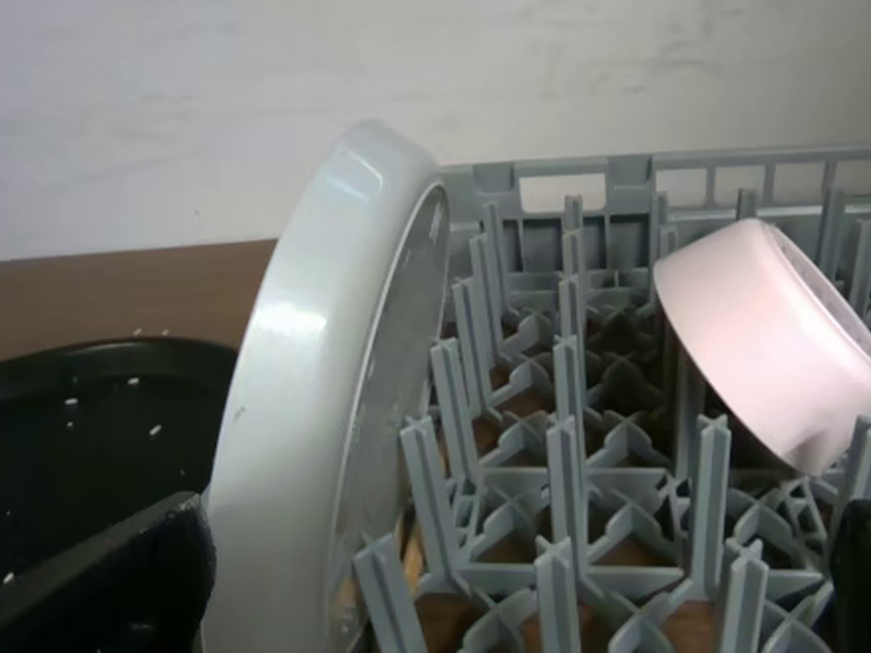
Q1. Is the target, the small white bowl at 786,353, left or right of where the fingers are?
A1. My answer: right.

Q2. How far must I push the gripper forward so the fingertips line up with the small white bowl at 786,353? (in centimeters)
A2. Estimated 15 cm.

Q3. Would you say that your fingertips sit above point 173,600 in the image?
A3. Yes.

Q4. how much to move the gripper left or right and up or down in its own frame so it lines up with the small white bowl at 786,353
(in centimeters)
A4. Move the gripper 11 cm to the right and 6 cm down.

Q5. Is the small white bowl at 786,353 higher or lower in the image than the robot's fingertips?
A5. The small white bowl at 786,353 is higher in the image.

